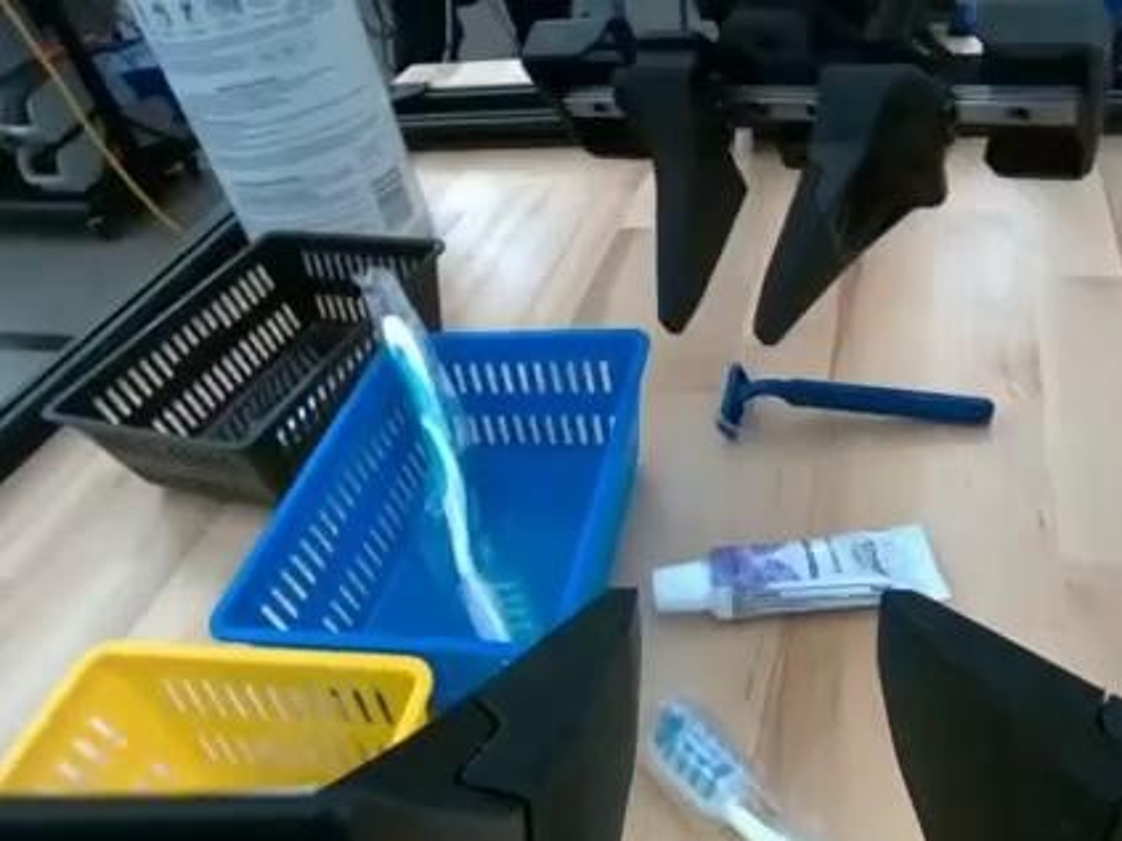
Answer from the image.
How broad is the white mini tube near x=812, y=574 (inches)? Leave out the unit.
1
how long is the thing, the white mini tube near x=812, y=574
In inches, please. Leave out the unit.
4
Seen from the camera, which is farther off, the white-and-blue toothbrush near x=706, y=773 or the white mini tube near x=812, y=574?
white mini tube
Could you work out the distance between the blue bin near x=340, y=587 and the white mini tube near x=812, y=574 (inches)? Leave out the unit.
7
